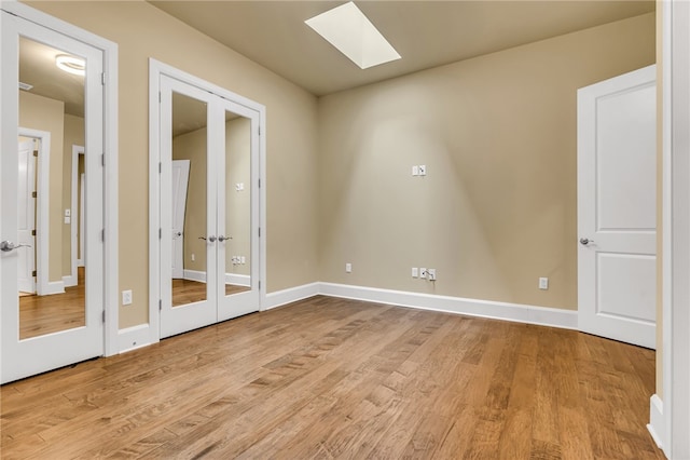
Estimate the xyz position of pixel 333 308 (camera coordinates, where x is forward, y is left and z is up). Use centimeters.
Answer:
(423, 15, -101)

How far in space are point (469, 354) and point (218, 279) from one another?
2615mm

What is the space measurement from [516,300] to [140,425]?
3575mm

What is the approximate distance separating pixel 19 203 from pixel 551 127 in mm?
4677

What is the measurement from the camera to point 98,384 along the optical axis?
2168mm

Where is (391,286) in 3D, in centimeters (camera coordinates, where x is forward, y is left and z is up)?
(446, -64, -77)

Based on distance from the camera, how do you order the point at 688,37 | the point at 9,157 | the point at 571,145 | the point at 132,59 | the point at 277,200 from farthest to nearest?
the point at 277,200
the point at 571,145
the point at 132,59
the point at 9,157
the point at 688,37

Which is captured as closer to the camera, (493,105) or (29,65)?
(29,65)

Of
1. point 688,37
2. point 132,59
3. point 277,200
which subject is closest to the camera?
point 688,37

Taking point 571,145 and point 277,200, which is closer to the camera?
point 571,145

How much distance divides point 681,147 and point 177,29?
3.88m

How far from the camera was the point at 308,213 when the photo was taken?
4.94 m

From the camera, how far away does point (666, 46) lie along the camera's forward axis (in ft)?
4.96

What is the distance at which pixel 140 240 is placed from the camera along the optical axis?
289cm

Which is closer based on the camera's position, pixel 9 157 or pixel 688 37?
pixel 688 37

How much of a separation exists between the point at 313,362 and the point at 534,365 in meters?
1.69

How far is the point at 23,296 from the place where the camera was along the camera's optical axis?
2242 millimetres

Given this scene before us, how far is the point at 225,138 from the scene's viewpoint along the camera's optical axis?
12.1 feet

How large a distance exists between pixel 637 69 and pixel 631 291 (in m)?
2.05

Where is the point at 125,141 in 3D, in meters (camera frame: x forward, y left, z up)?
(2.78, 1.87, 0.75)

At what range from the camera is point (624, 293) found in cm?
294

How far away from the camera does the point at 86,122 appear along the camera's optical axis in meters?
2.56

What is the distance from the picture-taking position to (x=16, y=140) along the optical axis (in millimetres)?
2209
